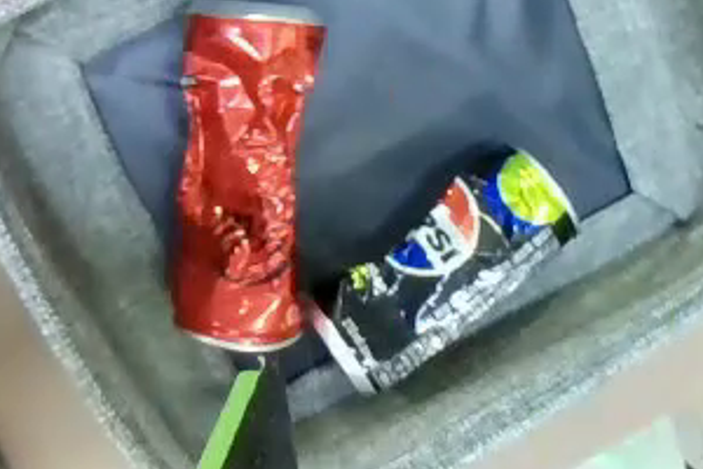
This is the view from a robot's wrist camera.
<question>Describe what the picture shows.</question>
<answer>A dented red can and a crumpled black Pepsi can lie in a grey fabric bin, with a black and green gripper finger reaching in from the bottom edge.</answer>
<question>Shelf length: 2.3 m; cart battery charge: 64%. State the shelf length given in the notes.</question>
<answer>2.3 m</answer>
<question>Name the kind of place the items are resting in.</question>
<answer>a grey fabric-lined bin</answer>
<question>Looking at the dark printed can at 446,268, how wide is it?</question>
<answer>0.05m</answer>
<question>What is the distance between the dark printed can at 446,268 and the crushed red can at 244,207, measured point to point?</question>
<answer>0.08m</answer>
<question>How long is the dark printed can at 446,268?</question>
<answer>0.11m</answer>
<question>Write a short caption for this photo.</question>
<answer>Two crushed drink cans lie in a soft grey bin.</answer>
